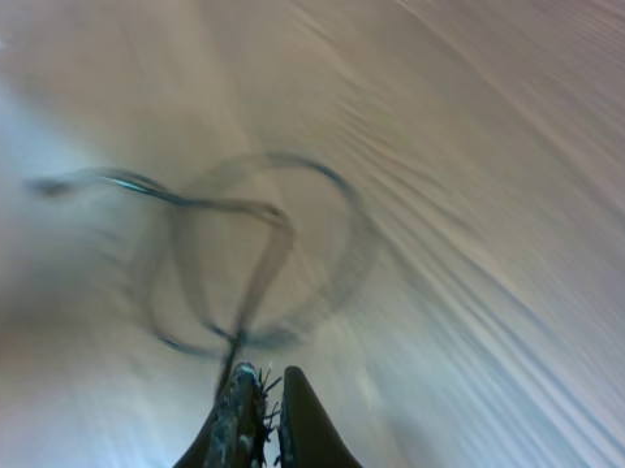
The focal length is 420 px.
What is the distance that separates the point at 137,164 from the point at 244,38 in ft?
0.64

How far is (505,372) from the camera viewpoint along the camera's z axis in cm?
28.0

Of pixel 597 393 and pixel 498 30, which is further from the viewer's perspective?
pixel 498 30

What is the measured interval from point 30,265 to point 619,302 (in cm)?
50.0

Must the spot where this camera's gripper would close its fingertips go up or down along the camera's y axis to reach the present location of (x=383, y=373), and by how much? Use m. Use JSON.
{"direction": "down", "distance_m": 0.062}

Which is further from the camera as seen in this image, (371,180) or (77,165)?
(77,165)

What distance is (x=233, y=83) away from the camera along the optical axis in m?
0.46

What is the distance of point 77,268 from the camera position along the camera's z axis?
39.3cm

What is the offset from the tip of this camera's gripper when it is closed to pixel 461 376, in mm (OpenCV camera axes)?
(105, 59, 190)

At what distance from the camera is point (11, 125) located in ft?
1.71

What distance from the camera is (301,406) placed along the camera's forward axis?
73 millimetres

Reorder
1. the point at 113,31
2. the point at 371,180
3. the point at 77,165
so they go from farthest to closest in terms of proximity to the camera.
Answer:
the point at 113,31 → the point at 77,165 → the point at 371,180

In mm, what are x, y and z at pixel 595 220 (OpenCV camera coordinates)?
(198, -10, 312)

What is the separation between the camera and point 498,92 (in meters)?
0.38

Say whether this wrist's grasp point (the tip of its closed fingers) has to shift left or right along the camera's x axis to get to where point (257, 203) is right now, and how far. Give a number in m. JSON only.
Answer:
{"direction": "left", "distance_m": 0.043}

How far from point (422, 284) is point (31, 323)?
35.3 cm

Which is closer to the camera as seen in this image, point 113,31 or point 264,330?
point 264,330

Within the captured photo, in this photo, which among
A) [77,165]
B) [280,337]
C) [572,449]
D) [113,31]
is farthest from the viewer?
[113,31]

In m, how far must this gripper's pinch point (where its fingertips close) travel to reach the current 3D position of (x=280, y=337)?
0.23

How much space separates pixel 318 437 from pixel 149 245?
35.9 centimetres

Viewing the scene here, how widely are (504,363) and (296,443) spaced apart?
0.854ft

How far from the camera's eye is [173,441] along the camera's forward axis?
0.30m

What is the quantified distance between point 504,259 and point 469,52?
20.9 cm

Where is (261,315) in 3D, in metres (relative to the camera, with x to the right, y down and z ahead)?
(-0.041, 0.064, 0.332)

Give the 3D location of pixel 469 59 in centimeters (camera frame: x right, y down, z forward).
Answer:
(14.4, -16.2, 40.1)

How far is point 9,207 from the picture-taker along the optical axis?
1.489ft

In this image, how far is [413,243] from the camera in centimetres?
33.2
